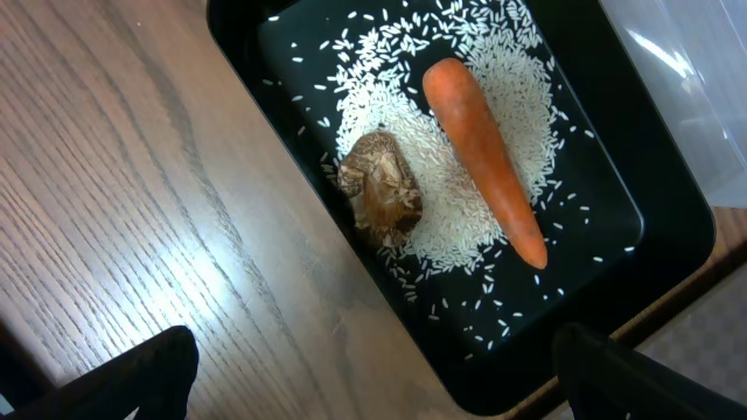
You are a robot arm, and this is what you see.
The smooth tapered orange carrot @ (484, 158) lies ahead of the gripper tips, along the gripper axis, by 13.8 centimetres.
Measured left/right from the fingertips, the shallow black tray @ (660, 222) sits 18.8 centimetres to the right.
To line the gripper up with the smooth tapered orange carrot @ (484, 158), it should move 6.3 centimetres to the right and 0.3 centimetres up.
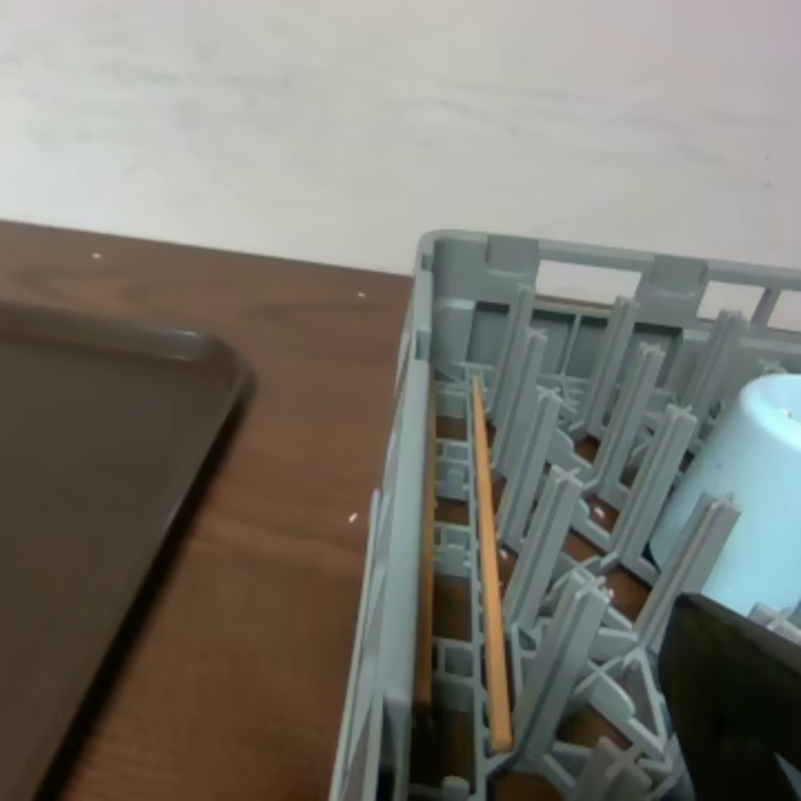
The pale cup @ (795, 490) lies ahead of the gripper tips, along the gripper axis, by 14.7 centimetres.
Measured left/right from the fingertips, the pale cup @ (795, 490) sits 17.7 centimetres to the right.
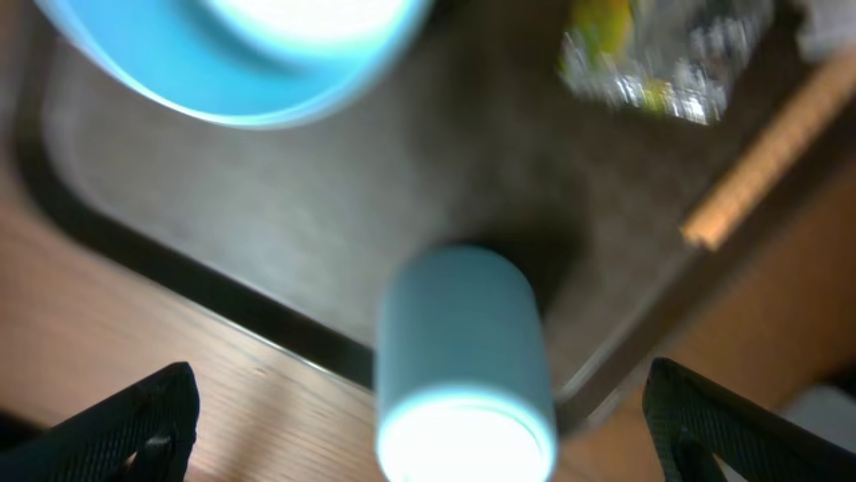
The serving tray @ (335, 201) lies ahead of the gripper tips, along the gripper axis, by 11.1 centimetres.
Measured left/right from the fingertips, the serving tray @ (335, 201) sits 4.0 centimetres to the left.
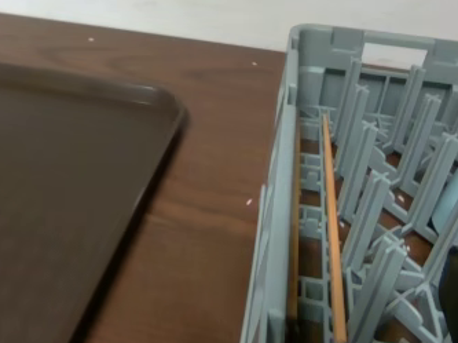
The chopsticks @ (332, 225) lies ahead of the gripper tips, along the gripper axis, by 18.8 centimetres.
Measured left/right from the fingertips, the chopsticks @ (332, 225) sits 8.2 centimetres to the right.
